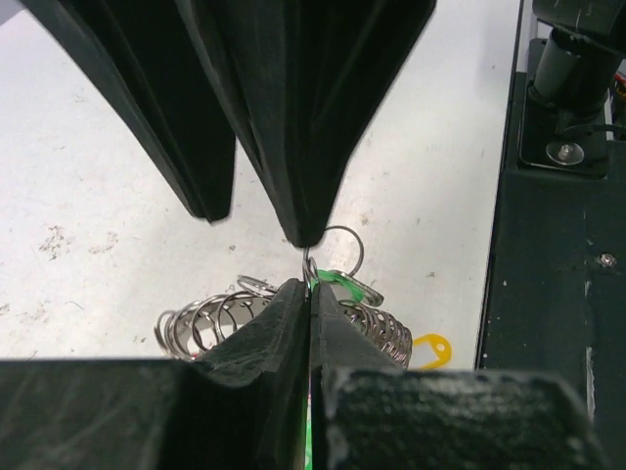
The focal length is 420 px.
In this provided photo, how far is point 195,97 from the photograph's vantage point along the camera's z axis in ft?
0.40

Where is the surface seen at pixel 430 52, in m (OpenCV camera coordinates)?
(0.134, -0.207, 0.476)

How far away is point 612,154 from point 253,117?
38.2cm

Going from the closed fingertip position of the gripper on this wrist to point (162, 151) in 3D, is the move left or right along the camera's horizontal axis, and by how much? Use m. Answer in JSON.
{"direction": "left", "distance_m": 0.040}

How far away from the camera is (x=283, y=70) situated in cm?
8.0

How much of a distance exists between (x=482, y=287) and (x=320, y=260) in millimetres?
120

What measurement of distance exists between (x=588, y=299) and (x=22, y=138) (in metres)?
0.55

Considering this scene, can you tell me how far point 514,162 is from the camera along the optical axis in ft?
1.19

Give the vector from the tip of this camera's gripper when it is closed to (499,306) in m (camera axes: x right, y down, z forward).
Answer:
(0.130, 0.031, 0.139)

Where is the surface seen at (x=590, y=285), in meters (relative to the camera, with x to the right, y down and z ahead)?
(0.195, 0.035, 0.289)

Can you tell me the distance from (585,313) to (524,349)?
0.168ft

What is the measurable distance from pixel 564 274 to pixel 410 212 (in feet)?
0.40

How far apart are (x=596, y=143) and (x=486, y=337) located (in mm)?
213

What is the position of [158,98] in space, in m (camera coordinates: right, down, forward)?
(-0.040, -0.035, 0.110)

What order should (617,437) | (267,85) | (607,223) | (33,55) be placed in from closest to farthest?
1. (267,85)
2. (617,437)
3. (607,223)
4. (33,55)

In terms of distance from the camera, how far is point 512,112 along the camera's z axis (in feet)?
1.32

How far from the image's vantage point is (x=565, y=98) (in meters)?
0.36

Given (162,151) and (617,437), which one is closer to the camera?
(162,151)

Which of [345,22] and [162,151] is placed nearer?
[345,22]

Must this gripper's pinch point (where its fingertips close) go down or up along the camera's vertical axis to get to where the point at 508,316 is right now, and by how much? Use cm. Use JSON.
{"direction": "down", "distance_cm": 3.7}

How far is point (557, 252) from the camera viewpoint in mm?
308

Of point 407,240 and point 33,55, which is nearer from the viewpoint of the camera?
point 407,240

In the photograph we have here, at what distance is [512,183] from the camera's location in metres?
0.35

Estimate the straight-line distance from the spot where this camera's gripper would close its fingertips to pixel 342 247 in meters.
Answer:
0.18

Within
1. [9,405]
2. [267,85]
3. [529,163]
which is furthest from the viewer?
[529,163]

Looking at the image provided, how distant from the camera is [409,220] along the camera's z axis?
34.0 cm

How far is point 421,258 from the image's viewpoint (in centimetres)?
31.8
